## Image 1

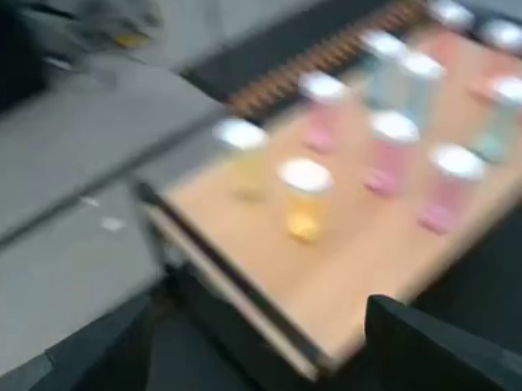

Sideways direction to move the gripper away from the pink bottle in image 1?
left
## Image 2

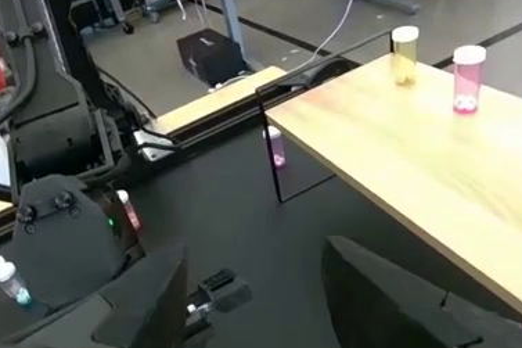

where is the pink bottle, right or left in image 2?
right
